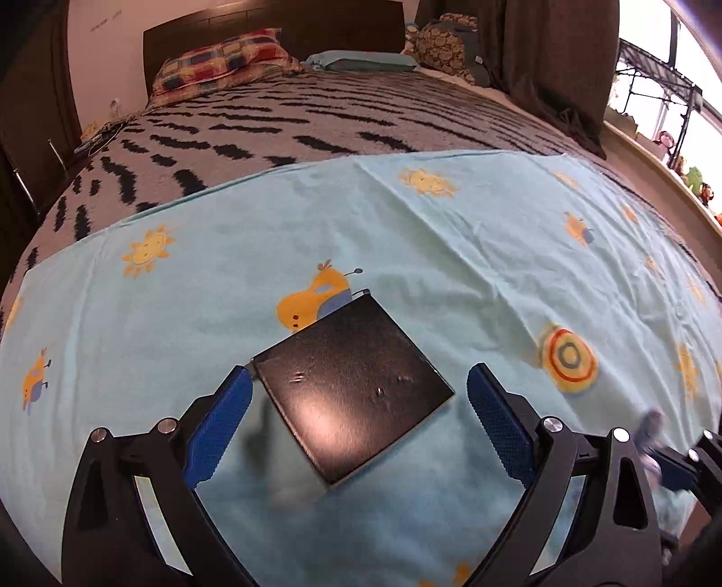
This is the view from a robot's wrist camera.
Query: How far does pixel [387, 487] lie from the point of view of this shot?
Result: 103 mm.
Query: Say which is nearer to the lens: pixel [301, 211] or pixel [443, 440].
Result: Pixel [443, 440].
Query: Please determine how far apart pixel [443, 440] and pixel [282, 77] are.
Result: 1208 mm.
Query: From the camera's viewpoint, is pixel [270, 221] closer in than pixel [282, 77]? True or false?
Result: True.
Query: Seen from the camera, which is farther off, pixel [266, 67] or pixel [598, 242]?
Result: Pixel [266, 67].
Query: Please determine how far apart pixel [598, 242] and pixel [270, 221] are.
Result: 343 mm.
Query: Give me the direct distance from pixel [266, 67] to pixel [387, 487].
Result: 1285 mm.
